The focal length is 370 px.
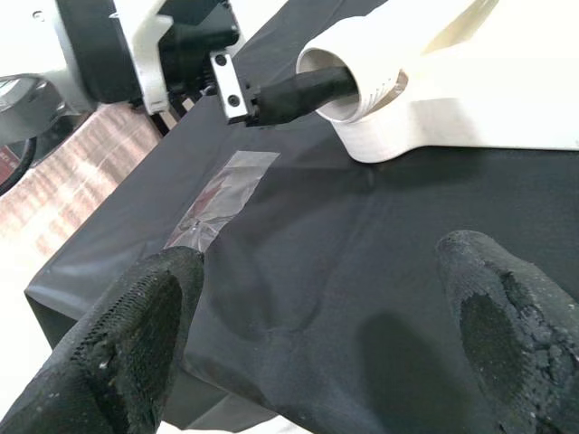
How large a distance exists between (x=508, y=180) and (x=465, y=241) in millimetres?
125

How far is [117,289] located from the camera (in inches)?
2.82

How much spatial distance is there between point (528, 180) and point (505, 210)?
21 mm

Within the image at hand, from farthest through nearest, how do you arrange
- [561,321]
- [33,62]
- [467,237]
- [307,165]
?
[307,165], [33,62], [467,237], [561,321]

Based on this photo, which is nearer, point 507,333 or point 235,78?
point 507,333

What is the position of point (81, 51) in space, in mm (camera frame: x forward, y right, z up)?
(153, -87, 68)

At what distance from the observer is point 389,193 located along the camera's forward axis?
221mm

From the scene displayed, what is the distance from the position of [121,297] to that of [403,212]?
16.8cm

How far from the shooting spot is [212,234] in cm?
28.2

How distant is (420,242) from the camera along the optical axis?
7.47 inches

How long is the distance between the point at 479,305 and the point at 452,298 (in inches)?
0.56

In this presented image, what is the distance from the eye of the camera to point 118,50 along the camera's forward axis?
0.156 metres

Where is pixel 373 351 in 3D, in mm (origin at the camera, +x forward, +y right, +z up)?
(169, 38, -64)

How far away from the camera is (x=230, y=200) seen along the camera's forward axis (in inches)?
11.87

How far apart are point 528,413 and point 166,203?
0.346m

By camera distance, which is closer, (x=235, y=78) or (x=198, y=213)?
(x=235, y=78)

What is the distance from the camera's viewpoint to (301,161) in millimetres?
287

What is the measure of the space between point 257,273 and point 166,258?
0.491 feet

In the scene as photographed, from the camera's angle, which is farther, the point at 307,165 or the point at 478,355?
the point at 307,165

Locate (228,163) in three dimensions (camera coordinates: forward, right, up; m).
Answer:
(0.350, -0.058, 0.047)

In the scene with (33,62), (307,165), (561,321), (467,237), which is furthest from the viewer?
(307,165)

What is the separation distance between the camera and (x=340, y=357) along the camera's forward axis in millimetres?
174

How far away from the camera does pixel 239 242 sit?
259mm
